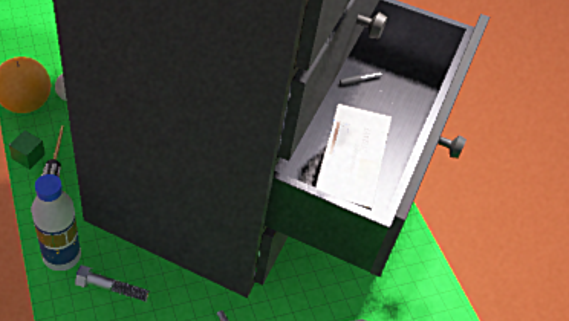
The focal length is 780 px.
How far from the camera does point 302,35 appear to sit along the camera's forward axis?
658mm

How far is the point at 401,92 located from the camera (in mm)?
1042

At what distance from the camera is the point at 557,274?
214.3 centimetres

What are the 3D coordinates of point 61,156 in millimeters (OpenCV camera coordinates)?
(-317, -6, 1087)

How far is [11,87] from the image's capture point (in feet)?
3.50

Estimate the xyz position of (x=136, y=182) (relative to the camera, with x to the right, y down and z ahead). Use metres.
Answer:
(-0.173, 0.026, 0.900)

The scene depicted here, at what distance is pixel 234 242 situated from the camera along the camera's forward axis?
35.66 inches

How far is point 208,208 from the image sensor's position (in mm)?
877

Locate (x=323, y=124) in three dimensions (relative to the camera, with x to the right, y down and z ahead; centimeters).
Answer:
(4.7, -4.5, 99.2)

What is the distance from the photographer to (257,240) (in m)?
0.88

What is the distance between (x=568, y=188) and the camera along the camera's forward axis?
232.5 centimetres

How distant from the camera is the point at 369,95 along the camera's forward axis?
1.03 meters
